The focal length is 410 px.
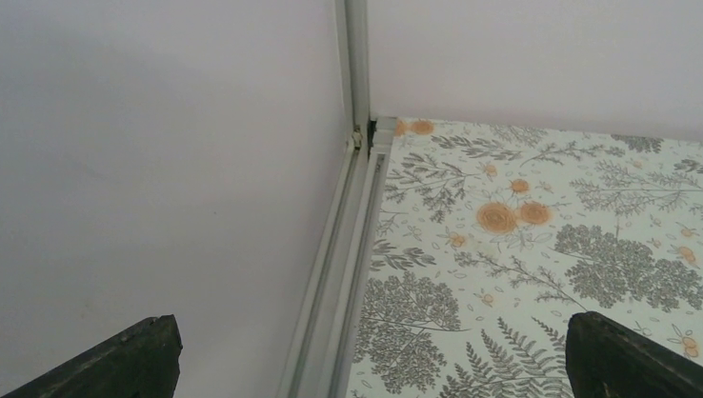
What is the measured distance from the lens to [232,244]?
25.2cm

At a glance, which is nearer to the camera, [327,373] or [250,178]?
[250,178]

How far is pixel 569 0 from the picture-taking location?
398mm

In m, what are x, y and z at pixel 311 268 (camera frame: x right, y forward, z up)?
(-0.042, 0.448, -0.074)

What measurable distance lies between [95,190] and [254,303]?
0.578 feet

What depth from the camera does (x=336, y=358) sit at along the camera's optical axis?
0.361 meters

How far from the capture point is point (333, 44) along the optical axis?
0.446m

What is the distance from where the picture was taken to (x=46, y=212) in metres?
0.123

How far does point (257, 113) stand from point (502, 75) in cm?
33.2

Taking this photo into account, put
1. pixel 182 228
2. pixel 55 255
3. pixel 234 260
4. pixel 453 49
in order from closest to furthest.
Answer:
pixel 55 255, pixel 182 228, pixel 234 260, pixel 453 49

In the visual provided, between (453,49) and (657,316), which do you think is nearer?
(657,316)

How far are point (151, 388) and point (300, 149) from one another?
0.290 meters

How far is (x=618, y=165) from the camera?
1.516ft

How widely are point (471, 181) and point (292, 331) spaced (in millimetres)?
248

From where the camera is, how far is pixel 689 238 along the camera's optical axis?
39.4 centimetres

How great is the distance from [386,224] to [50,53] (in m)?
0.342

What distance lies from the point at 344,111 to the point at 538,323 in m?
0.331

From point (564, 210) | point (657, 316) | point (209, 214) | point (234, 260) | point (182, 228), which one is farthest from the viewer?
point (564, 210)

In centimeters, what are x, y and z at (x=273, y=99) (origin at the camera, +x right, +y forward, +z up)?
(-5.5, 29.2, 7.1)

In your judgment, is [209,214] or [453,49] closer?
[209,214]

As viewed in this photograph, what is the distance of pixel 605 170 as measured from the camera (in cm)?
45.8

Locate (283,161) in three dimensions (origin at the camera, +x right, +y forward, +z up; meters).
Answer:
(-0.053, 0.323, 0.029)

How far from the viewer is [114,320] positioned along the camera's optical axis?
15.7 cm
